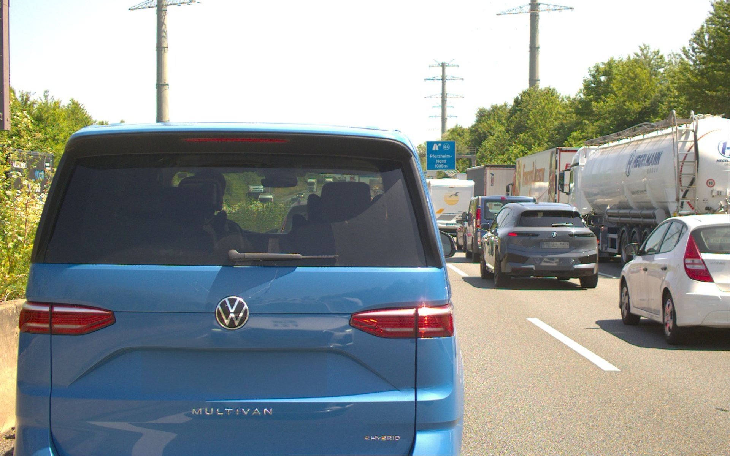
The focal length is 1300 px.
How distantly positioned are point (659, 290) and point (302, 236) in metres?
11.3

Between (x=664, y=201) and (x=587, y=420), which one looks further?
(x=664, y=201)

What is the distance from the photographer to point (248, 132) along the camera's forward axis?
5.55m

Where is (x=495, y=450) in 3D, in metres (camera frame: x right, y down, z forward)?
(0.83, 1.41, 8.14)

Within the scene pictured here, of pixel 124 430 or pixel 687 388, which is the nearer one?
pixel 124 430

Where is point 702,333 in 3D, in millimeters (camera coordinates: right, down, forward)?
(3715, 1197, 14230)

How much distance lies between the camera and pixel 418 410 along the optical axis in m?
5.06

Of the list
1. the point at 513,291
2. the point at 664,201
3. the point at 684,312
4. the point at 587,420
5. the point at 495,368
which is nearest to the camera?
the point at 587,420

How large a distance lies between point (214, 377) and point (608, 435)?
4.56 meters

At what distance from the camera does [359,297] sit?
5006 mm

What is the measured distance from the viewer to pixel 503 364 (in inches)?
504

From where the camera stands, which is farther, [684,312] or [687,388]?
[684,312]

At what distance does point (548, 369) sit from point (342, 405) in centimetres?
768

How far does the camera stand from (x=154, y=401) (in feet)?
16.5

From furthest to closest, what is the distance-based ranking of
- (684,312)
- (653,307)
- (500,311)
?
1. (500,311)
2. (653,307)
3. (684,312)

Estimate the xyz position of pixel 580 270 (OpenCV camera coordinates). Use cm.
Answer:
(416, 90, 2487)

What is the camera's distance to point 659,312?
52.0 ft

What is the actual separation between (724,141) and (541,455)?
2312 cm

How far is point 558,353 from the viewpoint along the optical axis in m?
13.7

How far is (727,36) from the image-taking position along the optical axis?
236ft

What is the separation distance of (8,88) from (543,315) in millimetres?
10000

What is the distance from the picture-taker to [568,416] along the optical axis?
9567 millimetres

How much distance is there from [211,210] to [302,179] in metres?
0.45
